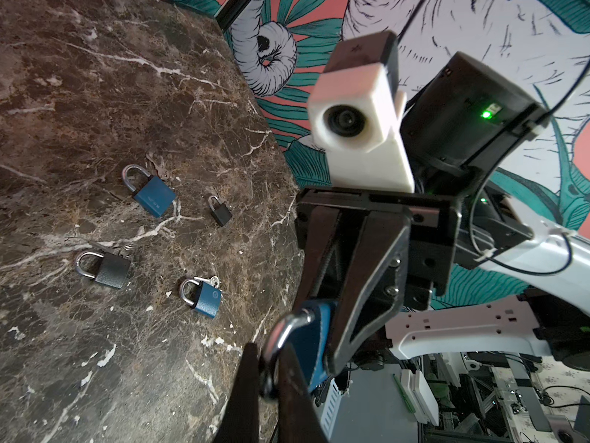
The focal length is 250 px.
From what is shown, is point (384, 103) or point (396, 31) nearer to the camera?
point (384, 103)

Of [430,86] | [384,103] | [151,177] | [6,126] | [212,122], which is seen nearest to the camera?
[384,103]

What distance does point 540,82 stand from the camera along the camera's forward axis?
516 mm

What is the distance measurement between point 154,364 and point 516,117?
0.381 m

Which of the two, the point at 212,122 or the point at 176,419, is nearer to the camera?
the point at 176,419

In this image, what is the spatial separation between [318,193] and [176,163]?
0.954 ft

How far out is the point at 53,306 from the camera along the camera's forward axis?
0.696ft

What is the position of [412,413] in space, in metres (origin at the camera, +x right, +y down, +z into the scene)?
(0.357, 0.554, 0.833)

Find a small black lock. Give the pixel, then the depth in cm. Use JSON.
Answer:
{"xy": [220, 209], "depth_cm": 41.1}

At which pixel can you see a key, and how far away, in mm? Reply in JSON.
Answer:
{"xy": [159, 171], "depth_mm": 346}

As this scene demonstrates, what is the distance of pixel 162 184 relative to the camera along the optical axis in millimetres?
326

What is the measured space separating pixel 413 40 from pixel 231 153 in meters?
0.454

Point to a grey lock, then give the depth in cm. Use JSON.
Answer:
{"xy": [104, 268], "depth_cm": 24.6}

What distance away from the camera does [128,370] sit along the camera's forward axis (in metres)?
0.249

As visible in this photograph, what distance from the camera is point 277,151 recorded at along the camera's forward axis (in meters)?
0.653

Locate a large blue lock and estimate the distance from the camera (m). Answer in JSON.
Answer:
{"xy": [153, 194], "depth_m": 0.312}

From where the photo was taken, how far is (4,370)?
17.8 centimetres

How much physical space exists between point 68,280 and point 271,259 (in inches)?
12.87

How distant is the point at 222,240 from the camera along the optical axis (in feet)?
1.336

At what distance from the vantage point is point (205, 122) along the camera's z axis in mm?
461

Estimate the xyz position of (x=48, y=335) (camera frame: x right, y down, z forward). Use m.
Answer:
(-0.224, 0.097, 0.204)
